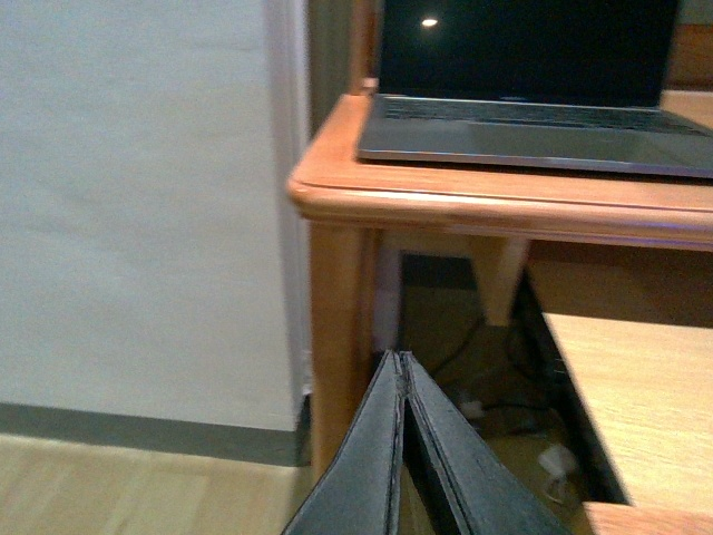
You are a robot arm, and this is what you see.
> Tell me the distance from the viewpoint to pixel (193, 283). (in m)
0.711 metres
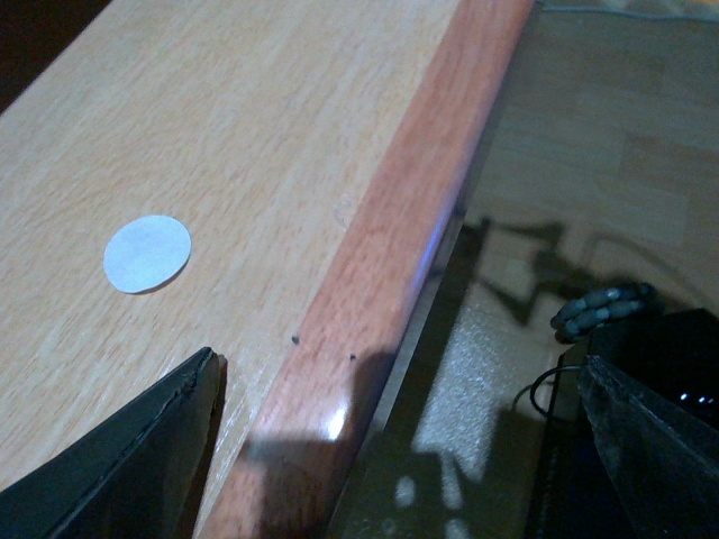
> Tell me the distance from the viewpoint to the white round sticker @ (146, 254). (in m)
0.126 metres
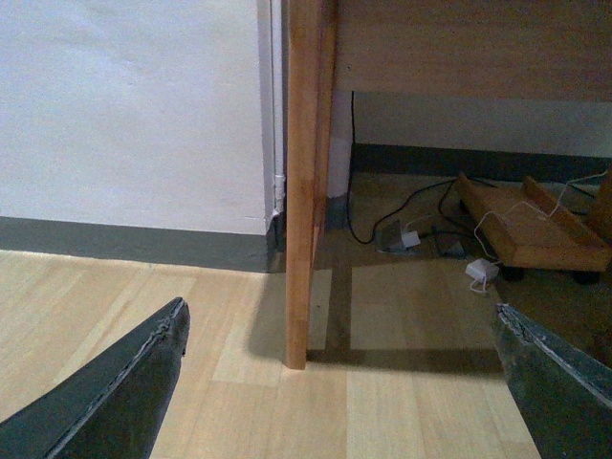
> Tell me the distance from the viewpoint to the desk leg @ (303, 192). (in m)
0.500 metres
